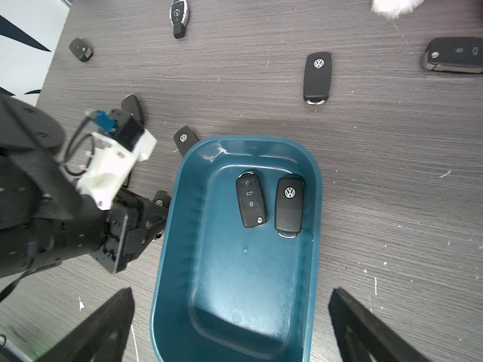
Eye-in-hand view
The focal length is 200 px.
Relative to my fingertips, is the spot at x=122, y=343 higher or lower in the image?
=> Lower.
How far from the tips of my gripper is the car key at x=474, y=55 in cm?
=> 34.0 cm.
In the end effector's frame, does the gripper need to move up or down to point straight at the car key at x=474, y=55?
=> Up.
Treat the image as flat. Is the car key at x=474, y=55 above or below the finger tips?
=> Above.
